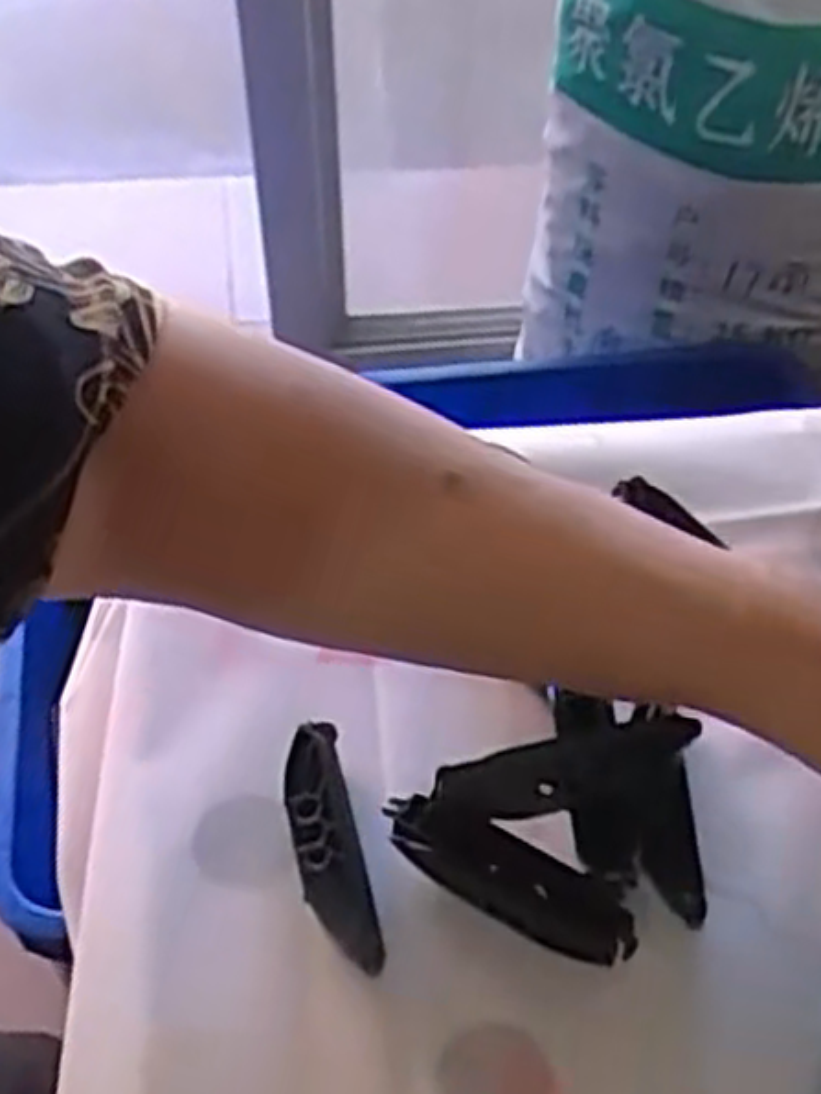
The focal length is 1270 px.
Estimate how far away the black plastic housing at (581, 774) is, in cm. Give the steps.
Endpoints: (429, 798), (701, 731)
Actual size: about 8.5 cm
Size in pixels = sqrt((701 - 429)^2 + (798 - 731)^2) = 280 px
Depth = focal length * actual size / size in pixels = 1270 * 8.5 / 280 = 38.6 cm
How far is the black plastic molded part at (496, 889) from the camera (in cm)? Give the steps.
Endpoints: (385, 813), (636, 948)
Actual size: about 8.4 cm
Size in pixels = sqrt((636 - 385)^2 + (948 - 813)^2) = 285 px
Depth = focal length * actual size / size in pixels = 1270 * 8.4 / 285 = 37.4 cm
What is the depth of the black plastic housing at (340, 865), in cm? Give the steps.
Endpoints: (310, 721), (366, 974)
Actual size: about 7.8 cm
Size in pixels = sqrt((366 - 310)^2 + (974 - 721)^2) = 259 px
Depth = focal length * actual size / size in pixels = 1270 * 7.8 / 259 = 38.2 cm
